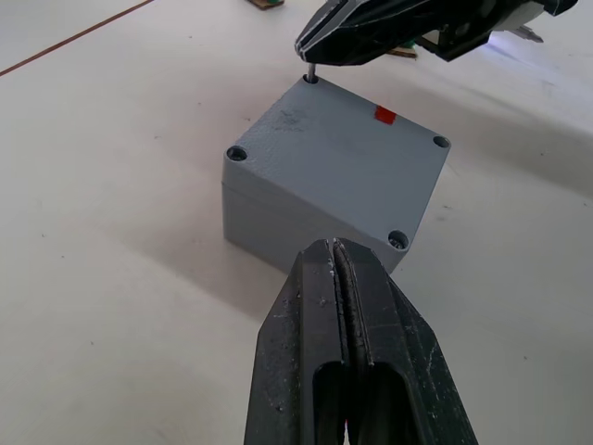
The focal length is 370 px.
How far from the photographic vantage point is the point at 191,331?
153mm

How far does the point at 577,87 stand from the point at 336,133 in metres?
0.315

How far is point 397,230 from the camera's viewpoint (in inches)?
5.13

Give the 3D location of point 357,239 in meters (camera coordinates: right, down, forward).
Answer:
(0.022, 0.006, 0.132)

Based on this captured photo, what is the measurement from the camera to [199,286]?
6.49 inches

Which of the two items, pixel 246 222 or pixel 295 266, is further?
pixel 246 222

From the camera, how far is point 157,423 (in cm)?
13.2

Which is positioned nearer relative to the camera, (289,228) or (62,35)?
(289,228)

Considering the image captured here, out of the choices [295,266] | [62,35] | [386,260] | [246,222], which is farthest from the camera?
[62,35]

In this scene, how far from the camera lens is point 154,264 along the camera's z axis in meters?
0.166

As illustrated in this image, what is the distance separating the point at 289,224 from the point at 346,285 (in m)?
0.074

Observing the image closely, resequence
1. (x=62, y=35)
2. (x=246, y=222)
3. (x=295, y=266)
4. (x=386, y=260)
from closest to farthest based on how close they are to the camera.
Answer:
(x=295, y=266) → (x=386, y=260) → (x=246, y=222) → (x=62, y=35)

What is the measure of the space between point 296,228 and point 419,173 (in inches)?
2.18

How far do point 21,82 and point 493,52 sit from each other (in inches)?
14.89

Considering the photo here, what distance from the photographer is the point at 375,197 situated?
137 millimetres

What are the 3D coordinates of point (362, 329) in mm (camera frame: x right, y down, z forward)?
(11, 18, 63)

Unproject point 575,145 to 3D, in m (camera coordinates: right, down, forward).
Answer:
(0.217, -0.060, 0.282)

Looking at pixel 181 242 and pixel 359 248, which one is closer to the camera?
pixel 359 248

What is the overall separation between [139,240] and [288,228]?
75 millimetres

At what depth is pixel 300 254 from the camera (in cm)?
8.2

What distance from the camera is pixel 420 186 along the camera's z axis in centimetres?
14.6

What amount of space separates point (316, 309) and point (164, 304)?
0.112 m

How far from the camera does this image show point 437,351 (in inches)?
2.41
